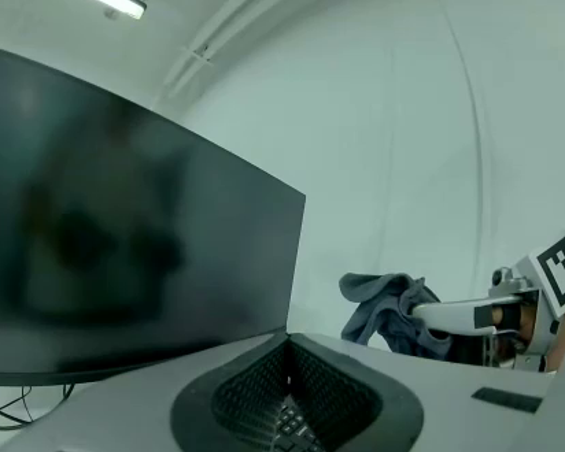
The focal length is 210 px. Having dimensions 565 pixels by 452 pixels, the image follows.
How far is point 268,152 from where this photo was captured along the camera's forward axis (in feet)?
3.79

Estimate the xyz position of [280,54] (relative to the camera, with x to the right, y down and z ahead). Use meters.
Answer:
(-0.020, -1.379, 1.394)

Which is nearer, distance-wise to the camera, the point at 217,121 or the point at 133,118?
the point at 133,118

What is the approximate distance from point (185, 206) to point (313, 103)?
0.99m

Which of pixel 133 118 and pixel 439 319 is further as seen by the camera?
pixel 133 118

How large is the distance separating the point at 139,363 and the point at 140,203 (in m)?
0.22

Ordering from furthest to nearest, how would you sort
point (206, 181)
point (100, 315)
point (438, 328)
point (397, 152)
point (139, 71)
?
point (139, 71)
point (397, 152)
point (206, 181)
point (100, 315)
point (438, 328)

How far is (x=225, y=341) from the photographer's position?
34.7 cm

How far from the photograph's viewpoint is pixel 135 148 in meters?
0.22

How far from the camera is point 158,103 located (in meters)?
2.40

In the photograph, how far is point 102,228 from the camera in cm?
19.7

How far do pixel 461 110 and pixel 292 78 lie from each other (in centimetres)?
103.1

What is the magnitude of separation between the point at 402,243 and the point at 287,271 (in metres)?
0.37

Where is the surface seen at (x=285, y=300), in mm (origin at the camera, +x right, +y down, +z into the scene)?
(8, 184, 489)

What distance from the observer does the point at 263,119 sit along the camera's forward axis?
1278 mm

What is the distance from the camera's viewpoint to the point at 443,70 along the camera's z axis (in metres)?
0.56

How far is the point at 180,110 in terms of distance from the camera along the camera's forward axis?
2.74 m

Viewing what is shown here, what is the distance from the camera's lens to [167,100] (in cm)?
256.0

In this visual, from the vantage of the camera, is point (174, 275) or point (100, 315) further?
point (174, 275)

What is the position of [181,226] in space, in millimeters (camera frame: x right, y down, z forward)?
(-144, 0, 280)

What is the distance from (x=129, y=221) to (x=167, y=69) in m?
3.26

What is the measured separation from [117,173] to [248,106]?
1522 mm

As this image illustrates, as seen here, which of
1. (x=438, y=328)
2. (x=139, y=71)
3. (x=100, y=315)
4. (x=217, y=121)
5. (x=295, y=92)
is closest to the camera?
(x=438, y=328)
